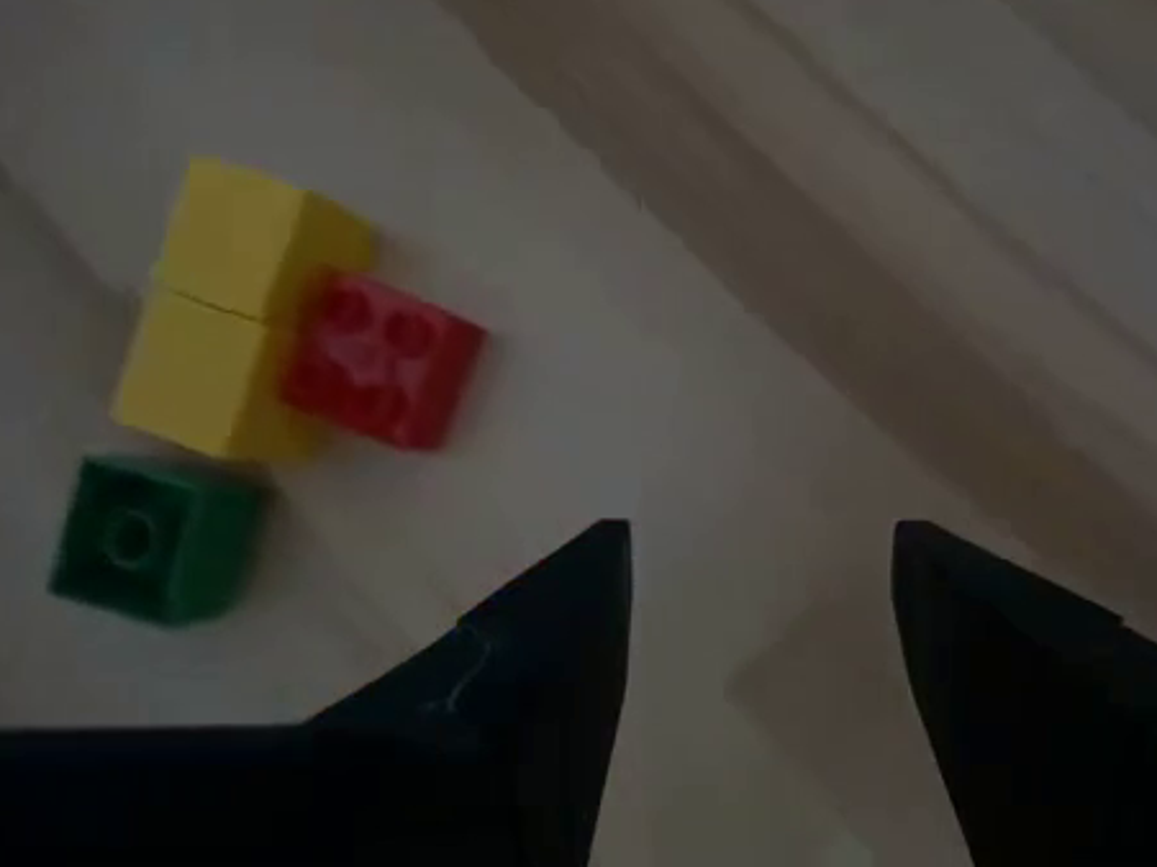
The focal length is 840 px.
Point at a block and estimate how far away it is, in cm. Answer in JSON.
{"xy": [388, 350], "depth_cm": 17.9}
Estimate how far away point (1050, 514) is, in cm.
17.7
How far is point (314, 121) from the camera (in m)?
0.21
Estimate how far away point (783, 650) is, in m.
0.18
